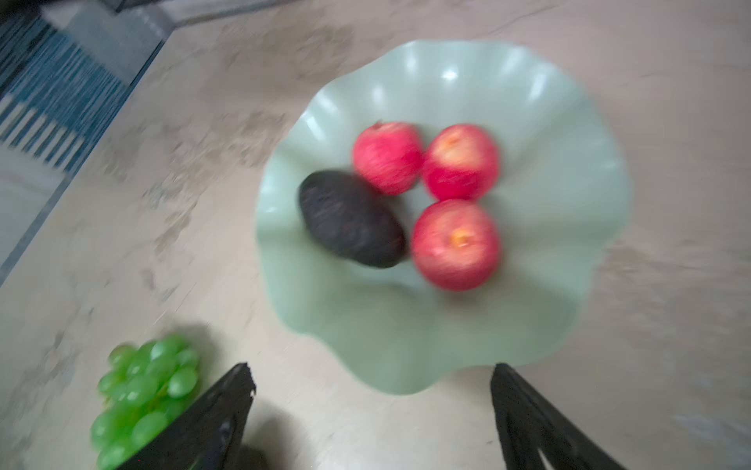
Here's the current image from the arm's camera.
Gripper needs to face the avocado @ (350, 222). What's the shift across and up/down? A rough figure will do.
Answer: left 12 mm / up 12 mm
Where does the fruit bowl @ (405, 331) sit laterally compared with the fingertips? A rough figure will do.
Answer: right 23 mm
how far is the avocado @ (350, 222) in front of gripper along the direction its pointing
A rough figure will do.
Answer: 100 mm
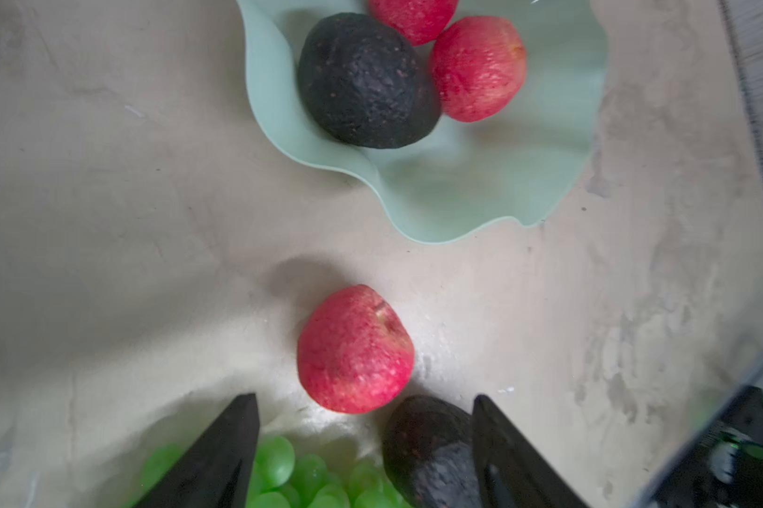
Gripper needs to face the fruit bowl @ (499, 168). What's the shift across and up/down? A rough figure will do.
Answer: right 90 mm / up 33 mm
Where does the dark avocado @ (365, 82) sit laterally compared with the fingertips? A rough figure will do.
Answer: right 3 mm
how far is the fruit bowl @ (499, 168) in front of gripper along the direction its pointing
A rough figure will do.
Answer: 135 mm
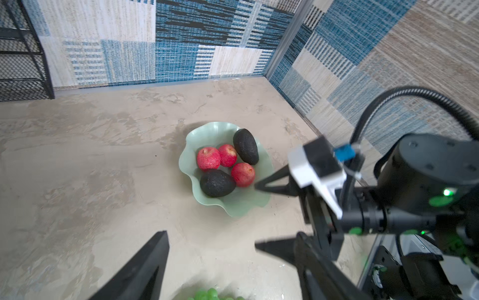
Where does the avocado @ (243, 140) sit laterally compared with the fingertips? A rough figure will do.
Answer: right 36 mm
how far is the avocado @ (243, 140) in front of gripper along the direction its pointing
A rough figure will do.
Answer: 307 mm
